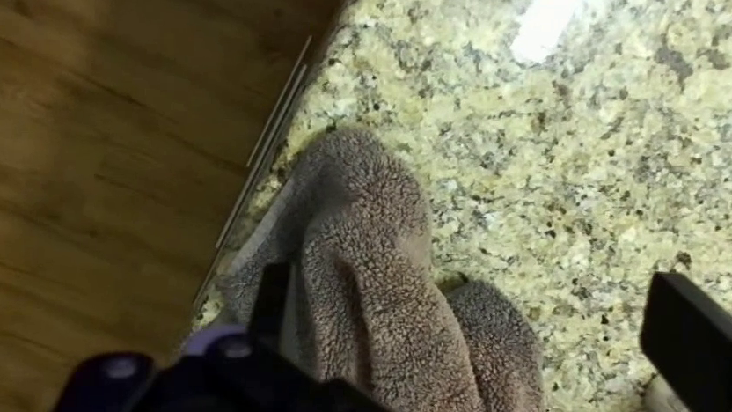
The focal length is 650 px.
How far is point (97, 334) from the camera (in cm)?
140.4
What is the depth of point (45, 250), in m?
1.329
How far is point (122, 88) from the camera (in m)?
1.225
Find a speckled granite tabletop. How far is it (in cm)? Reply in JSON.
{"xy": [640, 141], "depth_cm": 40.9}
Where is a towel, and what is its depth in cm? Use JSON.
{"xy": [376, 246], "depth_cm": 34.0}
